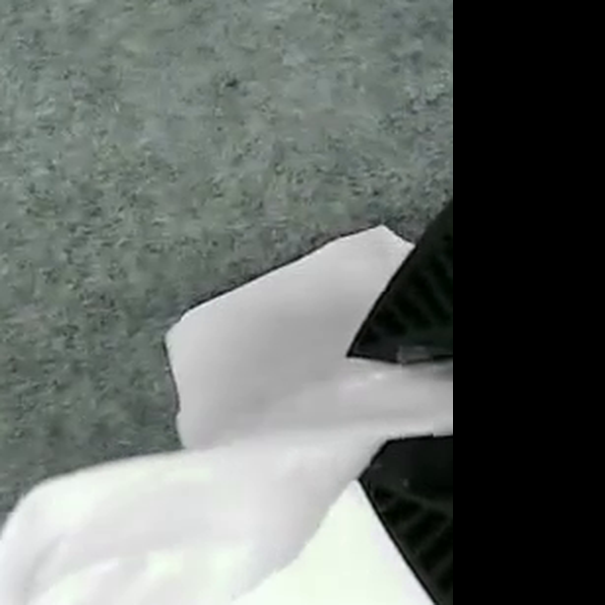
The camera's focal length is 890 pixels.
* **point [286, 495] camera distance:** 5.6 inches.
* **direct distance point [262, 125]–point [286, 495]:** 3.9 inches.
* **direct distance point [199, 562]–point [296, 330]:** 2.1 inches.
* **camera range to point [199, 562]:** 5.8 inches.
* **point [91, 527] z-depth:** 5.9 inches.
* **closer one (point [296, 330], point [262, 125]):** Point [296, 330].
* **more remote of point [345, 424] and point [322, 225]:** Point [322, 225].
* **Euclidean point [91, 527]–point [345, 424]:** 1.8 inches.
